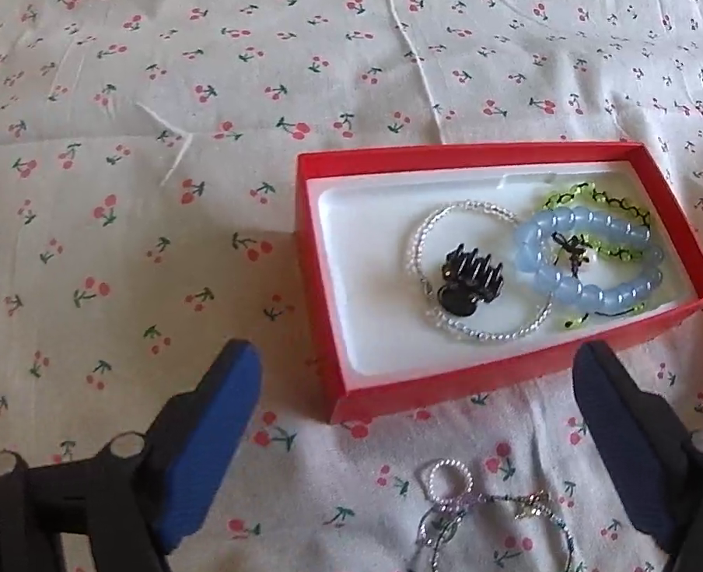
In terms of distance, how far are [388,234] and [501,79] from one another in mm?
163

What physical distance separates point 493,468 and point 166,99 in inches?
9.54

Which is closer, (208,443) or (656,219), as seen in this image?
(208,443)

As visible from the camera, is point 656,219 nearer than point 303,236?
No

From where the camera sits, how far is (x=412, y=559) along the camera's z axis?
171 millimetres

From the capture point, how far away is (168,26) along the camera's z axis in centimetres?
25.8

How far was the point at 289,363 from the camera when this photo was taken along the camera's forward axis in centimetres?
19.6

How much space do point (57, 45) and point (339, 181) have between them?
0.742ft

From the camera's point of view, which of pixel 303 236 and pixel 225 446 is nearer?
pixel 225 446

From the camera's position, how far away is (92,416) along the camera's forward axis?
174mm

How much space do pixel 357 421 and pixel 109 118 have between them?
0.20 m

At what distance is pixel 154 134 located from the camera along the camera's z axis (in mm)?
230

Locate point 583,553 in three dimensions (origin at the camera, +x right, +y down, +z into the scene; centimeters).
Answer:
(9.8, 12.5, 17.3)

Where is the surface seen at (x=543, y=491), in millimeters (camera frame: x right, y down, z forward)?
(81, 94, 186)

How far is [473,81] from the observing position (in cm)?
27.2

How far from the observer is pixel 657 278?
0.19m

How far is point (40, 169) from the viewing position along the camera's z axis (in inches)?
8.38

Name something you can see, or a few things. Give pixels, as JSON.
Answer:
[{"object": "clear bead bracelet", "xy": [480, 335]}, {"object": "green-and-black bracelet", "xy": [598, 198]}, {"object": "red box", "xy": [309, 268]}, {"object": "blue bead bracelet", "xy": [589, 289]}]
